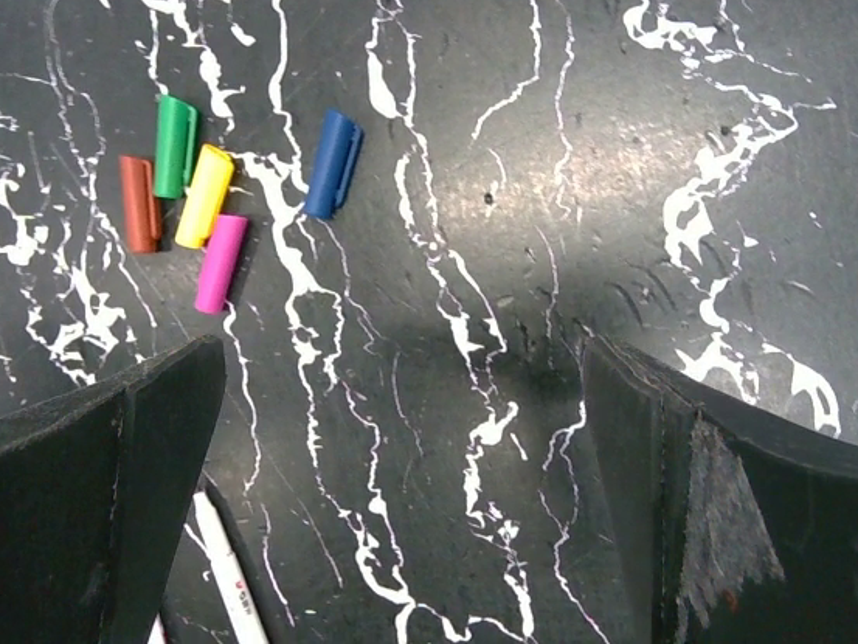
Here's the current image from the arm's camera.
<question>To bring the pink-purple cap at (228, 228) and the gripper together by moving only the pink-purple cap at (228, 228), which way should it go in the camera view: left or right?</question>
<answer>Right.</answer>
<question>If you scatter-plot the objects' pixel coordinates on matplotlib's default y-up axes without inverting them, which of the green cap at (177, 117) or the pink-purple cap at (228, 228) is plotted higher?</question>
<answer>The pink-purple cap.</answer>
